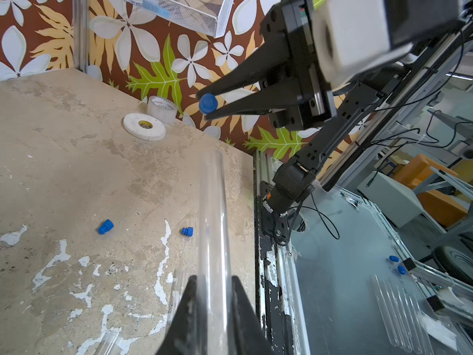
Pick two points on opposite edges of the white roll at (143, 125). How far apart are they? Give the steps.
Real size ≈ 12.1 cm
Edges: (123, 119), (165, 133)
Apparent size = √((165 − 123)² + (133 − 119)²) = 44 px
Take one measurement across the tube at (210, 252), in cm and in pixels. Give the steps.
Real size ≈ 1.3 cm
Edges: (198, 252), (229, 252)
Apparent size = 229 − 198 = 31 px
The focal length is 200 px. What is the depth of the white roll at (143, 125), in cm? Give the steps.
Depth = focal length × real size / apparent size = 200 × 12.1 / 44 = 55.0 cm
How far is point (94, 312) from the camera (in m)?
0.25
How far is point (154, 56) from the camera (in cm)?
69.2
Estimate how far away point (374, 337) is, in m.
0.39
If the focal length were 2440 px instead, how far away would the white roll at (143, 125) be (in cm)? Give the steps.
Depth = focal length × real size / apparent size = 2440 × 12.1 / 44 = 671.0 cm
